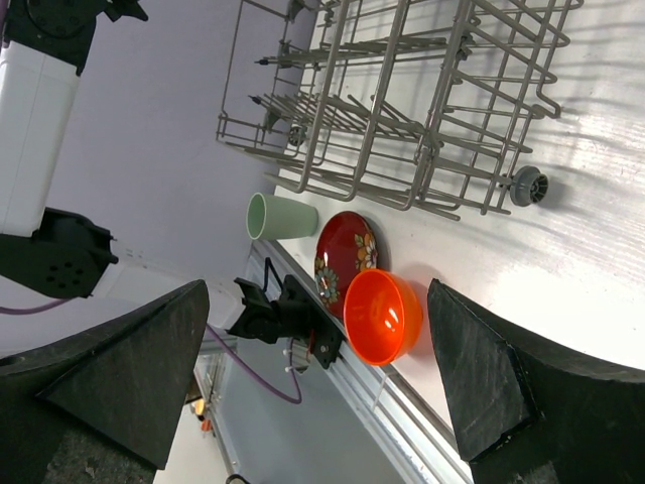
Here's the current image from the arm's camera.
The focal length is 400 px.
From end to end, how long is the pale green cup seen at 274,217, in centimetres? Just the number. 12.1
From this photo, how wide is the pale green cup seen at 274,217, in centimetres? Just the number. 6.6
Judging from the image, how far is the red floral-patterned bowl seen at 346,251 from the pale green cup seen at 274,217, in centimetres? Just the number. 12.9
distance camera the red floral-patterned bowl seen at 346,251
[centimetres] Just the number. 60.0
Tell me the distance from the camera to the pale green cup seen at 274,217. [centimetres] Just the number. 63.2
